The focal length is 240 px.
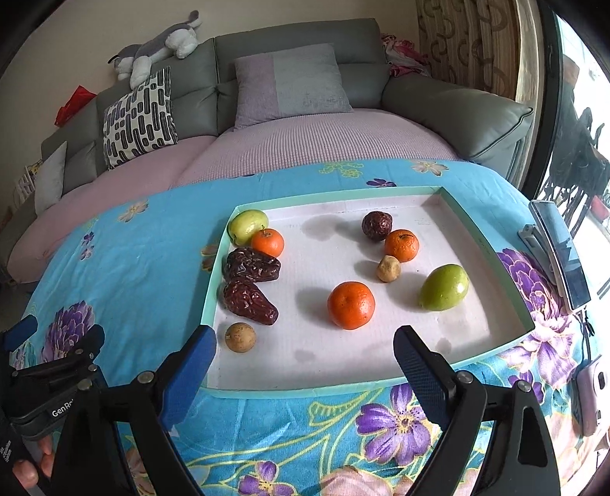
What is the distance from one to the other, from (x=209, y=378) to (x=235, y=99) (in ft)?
3.312

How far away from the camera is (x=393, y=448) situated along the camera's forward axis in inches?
4.57

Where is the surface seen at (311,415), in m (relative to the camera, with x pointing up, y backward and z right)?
(-0.123, -0.144, 0.005)

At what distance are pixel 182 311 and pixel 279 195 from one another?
0.220 metres

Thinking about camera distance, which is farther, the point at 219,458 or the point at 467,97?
the point at 467,97

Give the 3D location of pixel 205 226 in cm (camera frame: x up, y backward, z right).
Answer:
(3.3, -33.2, -14.7)

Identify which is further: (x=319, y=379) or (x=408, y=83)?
(x=408, y=83)

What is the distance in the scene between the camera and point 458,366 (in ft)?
0.464

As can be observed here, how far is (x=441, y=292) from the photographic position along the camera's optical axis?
0.568 ft

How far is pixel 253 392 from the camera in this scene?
142 millimetres

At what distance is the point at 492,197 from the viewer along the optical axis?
0.313 m

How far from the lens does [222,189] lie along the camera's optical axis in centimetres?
40.6

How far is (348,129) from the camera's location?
0.554m

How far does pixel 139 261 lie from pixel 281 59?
2.728ft

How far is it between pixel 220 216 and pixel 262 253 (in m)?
0.147

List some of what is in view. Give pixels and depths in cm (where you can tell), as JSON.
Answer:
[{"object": "shallow teal tray", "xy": [487, 244], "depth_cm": 20.9}, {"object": "stand", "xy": [534, 244]}, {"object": "dark round fruit", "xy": [376, 225], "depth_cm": 24.8}]

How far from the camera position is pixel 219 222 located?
1.098 feet

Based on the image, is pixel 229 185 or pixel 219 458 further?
pixel 229 185
